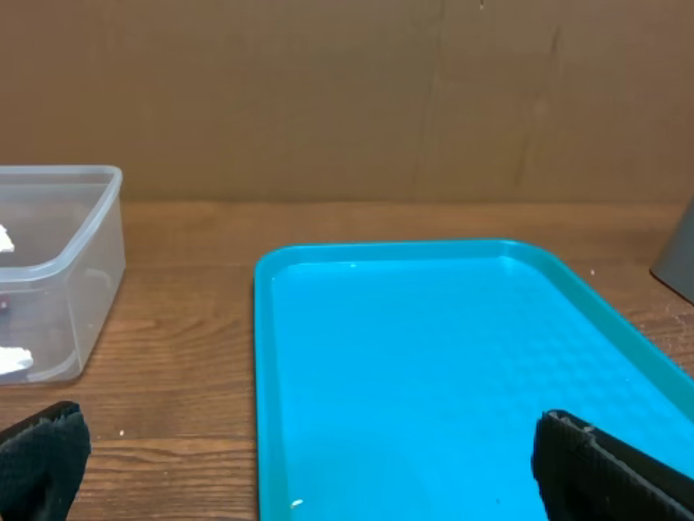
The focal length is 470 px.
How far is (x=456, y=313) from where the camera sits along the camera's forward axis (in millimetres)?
418

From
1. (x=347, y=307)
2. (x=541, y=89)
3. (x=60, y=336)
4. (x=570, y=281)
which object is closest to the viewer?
(x=60, y=336)

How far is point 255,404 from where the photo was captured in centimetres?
31.3

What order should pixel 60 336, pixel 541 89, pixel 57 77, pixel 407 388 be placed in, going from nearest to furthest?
pixel 60 336, pixel 407 388, pixel 57 77, pixel 541 89

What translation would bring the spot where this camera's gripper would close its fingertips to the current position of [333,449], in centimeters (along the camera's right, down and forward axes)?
(-0.1, 8.0, 18.9)

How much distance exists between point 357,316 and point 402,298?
0.051m

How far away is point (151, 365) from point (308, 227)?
0.261 metres

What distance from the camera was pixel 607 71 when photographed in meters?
0.586

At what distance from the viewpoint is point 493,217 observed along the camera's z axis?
0.612 m

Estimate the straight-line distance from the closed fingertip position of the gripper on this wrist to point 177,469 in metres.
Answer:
0.212

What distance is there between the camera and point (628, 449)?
0.077 meters

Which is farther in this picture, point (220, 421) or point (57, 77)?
point (57, 77)

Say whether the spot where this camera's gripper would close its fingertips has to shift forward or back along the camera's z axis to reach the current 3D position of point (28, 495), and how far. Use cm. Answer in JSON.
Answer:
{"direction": "back", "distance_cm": 2.1}

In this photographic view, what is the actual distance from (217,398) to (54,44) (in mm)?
437

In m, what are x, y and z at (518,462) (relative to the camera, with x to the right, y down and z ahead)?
(0.102, 0.121, 0.288)

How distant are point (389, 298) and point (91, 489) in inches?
10.64

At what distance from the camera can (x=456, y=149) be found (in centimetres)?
61.2

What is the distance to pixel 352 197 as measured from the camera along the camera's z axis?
0.626 metres

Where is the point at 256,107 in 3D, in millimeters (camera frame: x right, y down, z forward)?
(-108, -180, 550)

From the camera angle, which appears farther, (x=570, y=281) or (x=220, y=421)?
(x=570, y=281)

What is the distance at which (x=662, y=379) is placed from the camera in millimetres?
355

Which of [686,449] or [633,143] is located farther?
[633,143]

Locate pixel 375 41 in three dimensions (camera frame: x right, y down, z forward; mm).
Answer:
(31, -246, 530)

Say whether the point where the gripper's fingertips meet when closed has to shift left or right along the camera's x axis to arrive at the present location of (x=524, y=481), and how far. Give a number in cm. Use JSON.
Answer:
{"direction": "right", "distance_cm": 11.0}

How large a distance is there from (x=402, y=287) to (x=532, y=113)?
0.314 meters

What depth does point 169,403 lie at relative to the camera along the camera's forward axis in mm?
307

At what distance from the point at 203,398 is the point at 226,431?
3.4 cm
